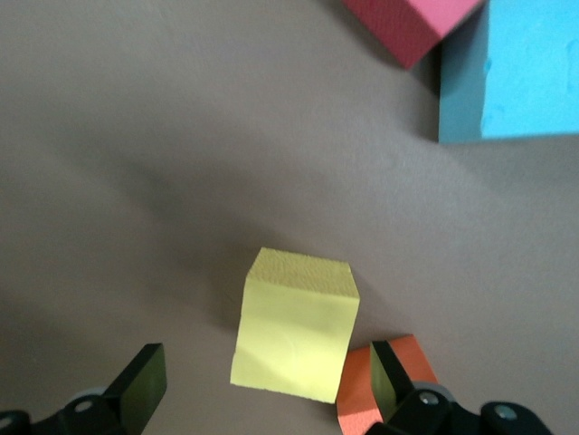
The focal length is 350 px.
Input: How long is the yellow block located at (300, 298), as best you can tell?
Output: About 8.0 cm.
